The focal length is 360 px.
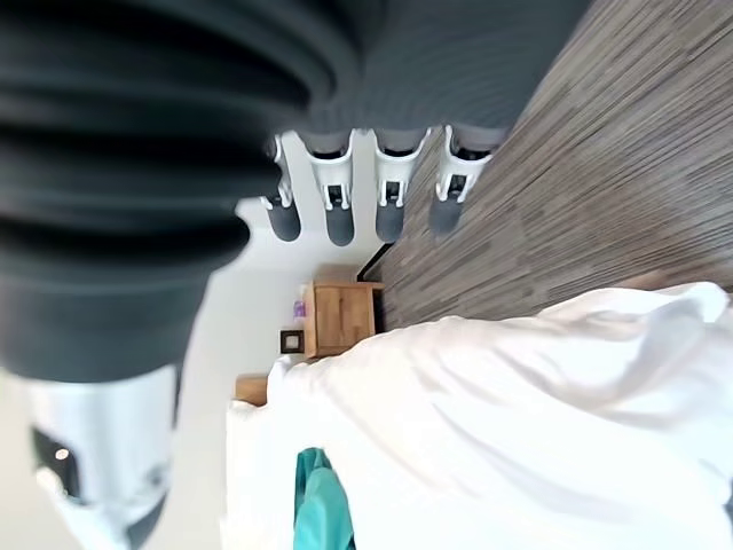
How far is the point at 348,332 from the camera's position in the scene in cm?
171.5

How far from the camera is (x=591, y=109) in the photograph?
0.738m

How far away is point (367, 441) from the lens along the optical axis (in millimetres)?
412

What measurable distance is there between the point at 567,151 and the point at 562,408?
0.701m

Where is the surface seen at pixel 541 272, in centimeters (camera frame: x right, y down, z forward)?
(45.5, -4.8, 86.1)

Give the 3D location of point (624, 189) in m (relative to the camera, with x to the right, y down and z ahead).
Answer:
(0.519, -0.194, 0.684)

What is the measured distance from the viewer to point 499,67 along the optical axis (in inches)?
2.61

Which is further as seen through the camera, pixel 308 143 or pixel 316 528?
pixel 316 528

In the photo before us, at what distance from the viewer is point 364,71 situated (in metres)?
0.063

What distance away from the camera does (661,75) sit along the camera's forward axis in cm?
62.0

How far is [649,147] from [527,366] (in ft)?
1.913

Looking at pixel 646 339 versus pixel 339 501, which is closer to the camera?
pixel 646 339

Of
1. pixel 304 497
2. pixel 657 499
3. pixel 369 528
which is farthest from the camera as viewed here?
pixel 304 497

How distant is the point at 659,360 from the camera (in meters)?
0.311

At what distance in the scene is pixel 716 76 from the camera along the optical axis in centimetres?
54.7

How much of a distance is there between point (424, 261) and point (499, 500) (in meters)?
1.113

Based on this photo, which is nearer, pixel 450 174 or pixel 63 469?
pixel 63 469

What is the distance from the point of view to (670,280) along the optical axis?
619 millimetres

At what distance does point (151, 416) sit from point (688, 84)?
0.864 meters

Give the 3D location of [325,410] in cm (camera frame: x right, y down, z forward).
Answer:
(-3.5, 17.9, 54.8)

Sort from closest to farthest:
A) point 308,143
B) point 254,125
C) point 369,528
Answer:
point 254,125
point 308,143
point 369,528

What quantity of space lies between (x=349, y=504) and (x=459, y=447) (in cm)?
22.0
